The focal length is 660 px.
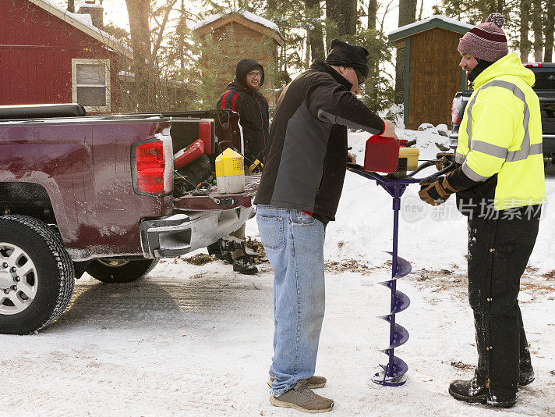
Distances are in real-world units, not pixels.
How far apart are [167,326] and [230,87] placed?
3131 millimetres

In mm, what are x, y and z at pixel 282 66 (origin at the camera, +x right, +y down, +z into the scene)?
(150, -4215, 19632)

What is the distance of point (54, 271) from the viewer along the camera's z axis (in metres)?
4.89

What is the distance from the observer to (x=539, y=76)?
12.8m

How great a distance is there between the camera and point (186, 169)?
229 inches

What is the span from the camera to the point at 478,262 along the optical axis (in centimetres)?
368

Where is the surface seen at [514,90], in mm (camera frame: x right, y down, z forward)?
(1239, -617, 3465)

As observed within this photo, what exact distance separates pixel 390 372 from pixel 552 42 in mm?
22377

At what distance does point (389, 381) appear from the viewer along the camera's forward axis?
3.99m

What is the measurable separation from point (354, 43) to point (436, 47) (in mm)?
3530

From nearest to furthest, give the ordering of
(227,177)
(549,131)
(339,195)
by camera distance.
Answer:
(339,195) < (227,177) < (549,131)

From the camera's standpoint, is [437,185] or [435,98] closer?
[437,185]

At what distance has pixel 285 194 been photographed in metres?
3.54

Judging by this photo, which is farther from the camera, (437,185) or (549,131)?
(549,131)

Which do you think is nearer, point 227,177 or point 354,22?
point 227,177

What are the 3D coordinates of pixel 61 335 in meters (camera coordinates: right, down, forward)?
(-1.67, 0.98, 5.06)

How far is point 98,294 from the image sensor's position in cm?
635

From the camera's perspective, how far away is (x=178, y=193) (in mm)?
5399

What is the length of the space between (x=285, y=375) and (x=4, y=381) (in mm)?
1792

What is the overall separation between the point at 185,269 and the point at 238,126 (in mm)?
1698

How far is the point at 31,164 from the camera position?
16.1 feet

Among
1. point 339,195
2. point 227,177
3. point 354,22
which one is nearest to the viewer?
point 339,195

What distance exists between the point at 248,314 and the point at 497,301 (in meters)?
2.47
